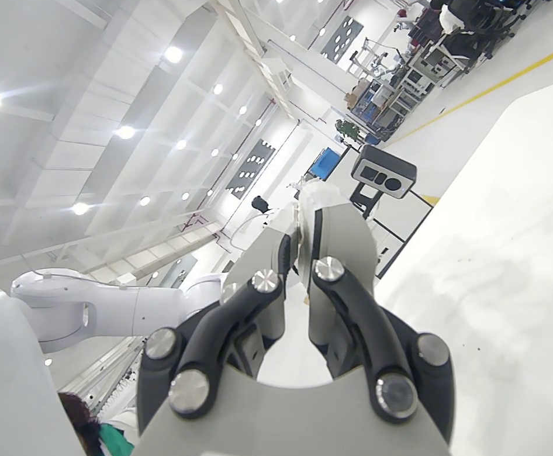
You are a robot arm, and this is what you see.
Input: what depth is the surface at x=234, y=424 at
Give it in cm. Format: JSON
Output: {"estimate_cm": 6.1}
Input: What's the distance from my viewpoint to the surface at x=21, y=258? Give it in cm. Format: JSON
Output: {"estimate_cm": 386.1}
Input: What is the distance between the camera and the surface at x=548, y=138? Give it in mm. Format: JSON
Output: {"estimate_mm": 382}
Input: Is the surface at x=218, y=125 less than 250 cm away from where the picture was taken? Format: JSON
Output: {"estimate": false}
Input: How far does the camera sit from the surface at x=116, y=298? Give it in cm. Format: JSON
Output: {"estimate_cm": 53.0}
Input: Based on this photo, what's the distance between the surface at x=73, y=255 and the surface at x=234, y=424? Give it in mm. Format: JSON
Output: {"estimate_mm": 5773}
